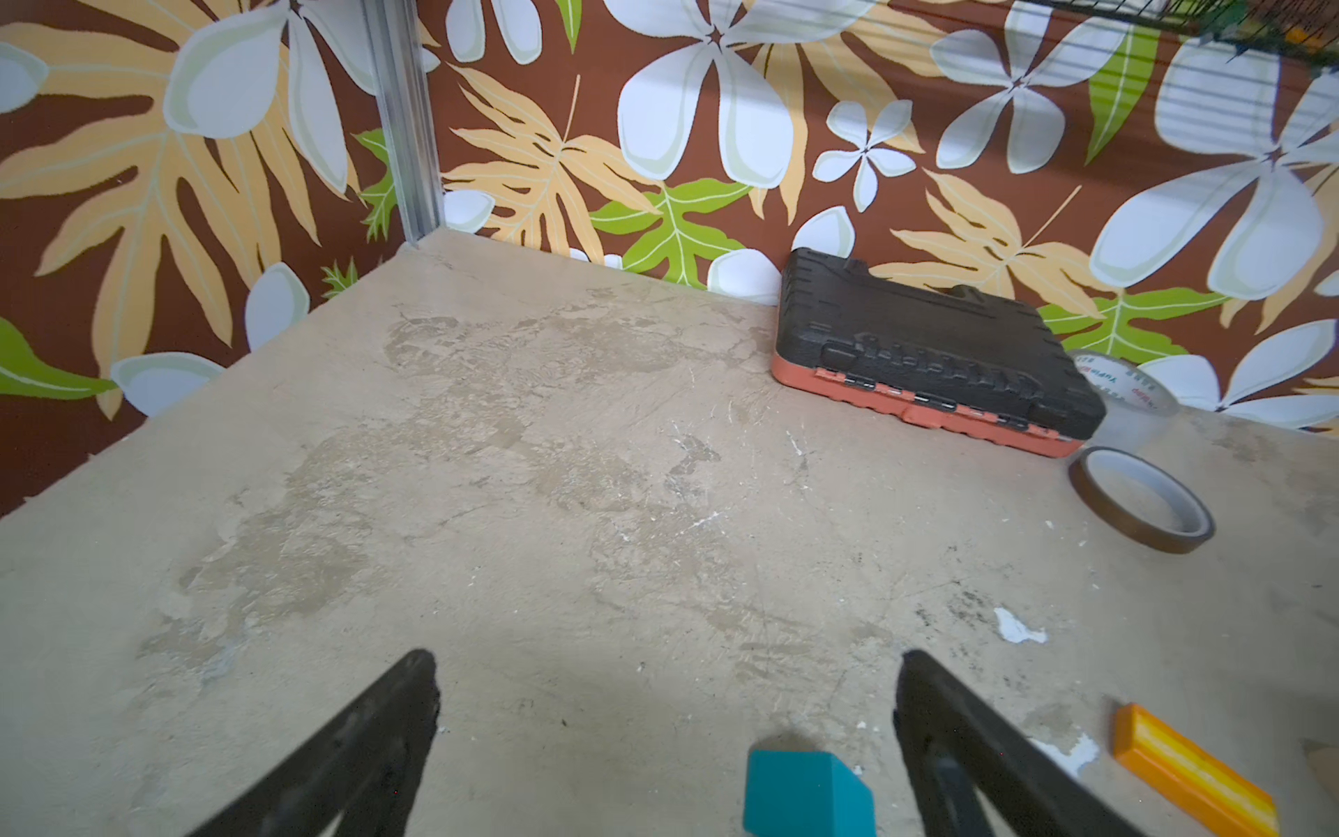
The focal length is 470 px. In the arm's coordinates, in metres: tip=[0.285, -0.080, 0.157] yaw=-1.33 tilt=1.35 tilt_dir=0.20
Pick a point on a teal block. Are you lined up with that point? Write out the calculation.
Teal block: at (804, 794)
Spot straight below the gripper: below the picture
Offset right in the picture ≈ 0.080 m
Offset up in the picture ≈ 0.014 m
Picture right, in the arm's axes = (cos(yaw), sin(yaw)) = (cos(-1.33), sin(-1.33)) = (0.238, -0.971)
Picture up, in the arm's axes = (-sin(yaw), cos(yaw)) = (0.971, 0.238)
Move = offset right × picture right + offset up × picture up = 0.080 × (0.238, -0.971) + 0.014 × (0.971, 0.238) = (0.033, -0.074) m
New position = tip + move = (0.285, -0.080) + (0.033, -0.074) = (0.318, -0.154) m
Distance to move = √(0.033² + (-0.074)²) = 0.081 m
Lined up (within 0.02 m)? 0.081 ≥ 0.02, so no
